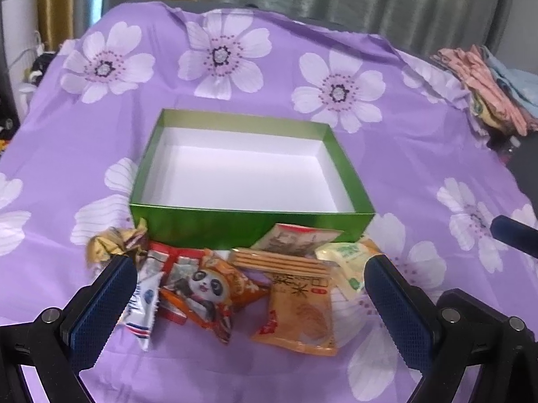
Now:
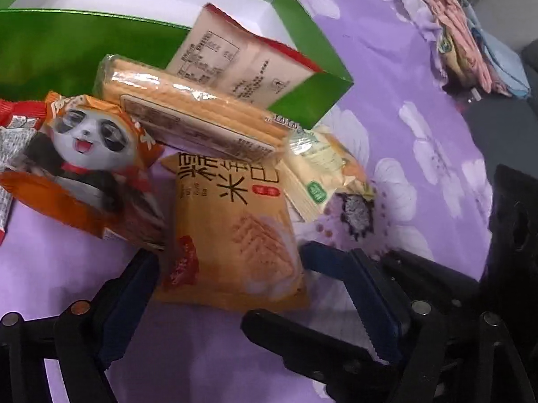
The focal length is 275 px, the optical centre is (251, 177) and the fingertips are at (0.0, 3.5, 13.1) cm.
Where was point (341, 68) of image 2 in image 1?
[368, 205]
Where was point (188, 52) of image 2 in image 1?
[273, 238]
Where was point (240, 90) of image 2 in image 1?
[302, 247]
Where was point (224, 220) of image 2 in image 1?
[293, 304]
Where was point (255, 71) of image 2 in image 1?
[309, 241]
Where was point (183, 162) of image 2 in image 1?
[275, 276]
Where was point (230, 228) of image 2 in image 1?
[296, 308]
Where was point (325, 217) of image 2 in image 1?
[365, 296]
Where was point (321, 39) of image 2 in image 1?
[356, 182]
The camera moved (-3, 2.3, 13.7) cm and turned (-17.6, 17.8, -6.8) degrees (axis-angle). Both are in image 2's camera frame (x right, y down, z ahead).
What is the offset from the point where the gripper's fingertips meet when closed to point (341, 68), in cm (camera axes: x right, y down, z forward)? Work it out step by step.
In image 1: (368, 205)
Lens distortion: significant, but it mostly cancels in the depth
Corrected for the turn = (368, 205) rotated by (17.6, -17.8, 6.8) degrees = (278, 128)
Shift in x = 278 − 341 = -63 px
Pixels from centre = 278 − 251 = 27 px
Depth = (focal length × move right − pixels from centre × move ahead) ÷ shift = (275 × (-3) − 27 × 13.7) ÷ (-63) = (-825 − 369.9) ÷ (-63) = -1194.9 ÷ (-63) = 19.0 cm
Right of the camera ≈ 6.9 cm
Down from the camera ≈ -8.3 cm
From the fingertips = (right, down, depth) − fingertips = (6.9, -8.3, 19.0) − (0.0, 3.5, 13.1) = (6.9, -11.8, 5.9) cm
Would closing now pinch that exact spot? no
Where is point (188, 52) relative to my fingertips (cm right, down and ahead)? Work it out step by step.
In image 1: (273, 238)
Lens distortion: too large to triangulate
Estimated depth ≈ 11.9 cm
Right of the camera ≈ -3.0 cm
Down from the camera ≈ -5.9 cm
From the fingertips = (right, down, depth) − fingertips = (-3.0, -5.9, 11.9) − (0.0, 3.5, 13.1) = (-3.0, -9.4, -1.2) cm
Would closing now pinch that exact spot? no
